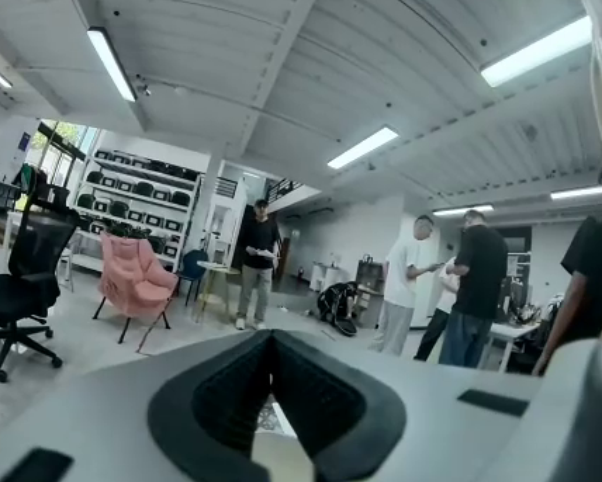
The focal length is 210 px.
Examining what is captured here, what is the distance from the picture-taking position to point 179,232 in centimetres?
298.6

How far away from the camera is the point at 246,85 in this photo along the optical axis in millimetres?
2047

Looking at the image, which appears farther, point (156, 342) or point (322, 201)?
point (322, 201)

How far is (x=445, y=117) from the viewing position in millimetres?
2008

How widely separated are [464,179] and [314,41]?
10.756 ft

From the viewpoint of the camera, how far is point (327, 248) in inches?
212.45

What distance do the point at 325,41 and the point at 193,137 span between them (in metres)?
2.93

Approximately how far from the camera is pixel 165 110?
2553 mm

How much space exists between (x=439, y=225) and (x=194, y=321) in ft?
17.32

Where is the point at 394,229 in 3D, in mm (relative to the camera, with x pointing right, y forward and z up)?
(1905, 4224, 215)

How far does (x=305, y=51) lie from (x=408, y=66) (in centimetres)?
94.7

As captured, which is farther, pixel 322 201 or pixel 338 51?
pixel 322 201

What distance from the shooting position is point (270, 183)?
5340 millimetres

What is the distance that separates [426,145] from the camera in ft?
8.16

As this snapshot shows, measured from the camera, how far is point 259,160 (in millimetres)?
3861

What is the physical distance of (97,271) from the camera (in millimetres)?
2625

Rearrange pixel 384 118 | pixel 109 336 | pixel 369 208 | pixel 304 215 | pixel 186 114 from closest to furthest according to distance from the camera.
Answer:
1. pixel 109 336
2. pixel 384 118
3. pixel 186 114
4. pixel 369 208
5. pixel 304 215

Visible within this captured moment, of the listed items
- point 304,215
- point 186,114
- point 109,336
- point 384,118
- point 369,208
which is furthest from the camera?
point 304,215

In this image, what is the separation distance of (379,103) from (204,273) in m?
3.29

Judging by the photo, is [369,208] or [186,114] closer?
[186,114]

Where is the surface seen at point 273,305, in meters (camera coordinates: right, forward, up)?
(-0.526, 4.119, -1.293)

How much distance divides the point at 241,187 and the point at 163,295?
384.8cm

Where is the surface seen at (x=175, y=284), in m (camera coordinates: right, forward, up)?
(-1.242, 1.878, -0.454)
